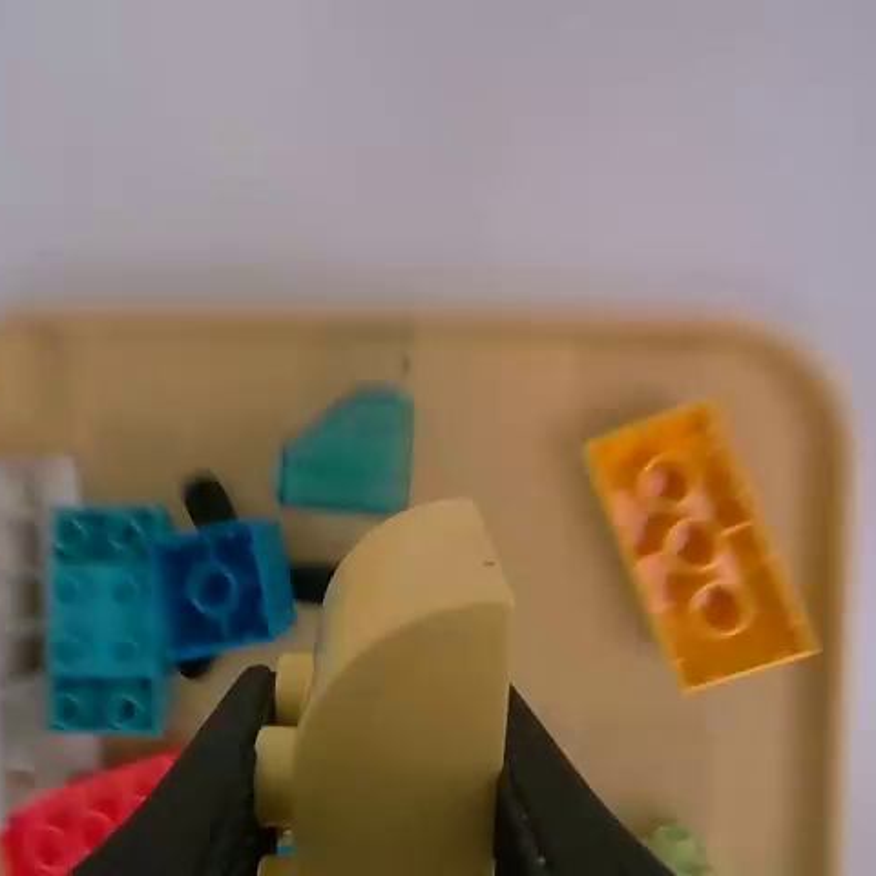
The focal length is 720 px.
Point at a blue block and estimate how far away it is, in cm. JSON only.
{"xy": [223, 575], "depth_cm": 19.2}
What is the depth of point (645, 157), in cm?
19.9
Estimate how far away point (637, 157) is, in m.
0.200
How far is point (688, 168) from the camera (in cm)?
19.7
